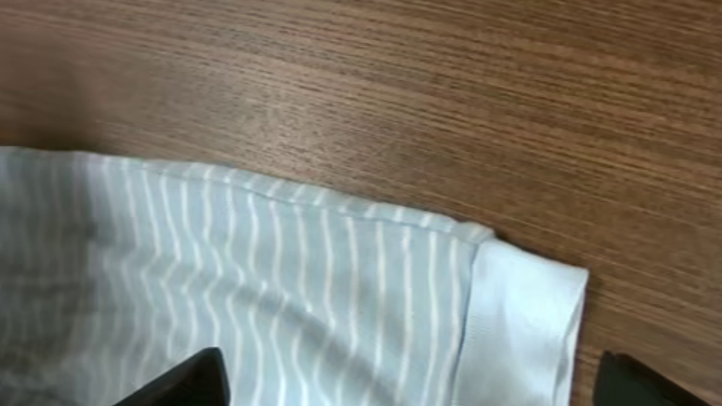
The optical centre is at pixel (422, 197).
camera frame is x forward, y left, z up. where is the ribbed cuff, in millimetres?
(155, -34, -31)
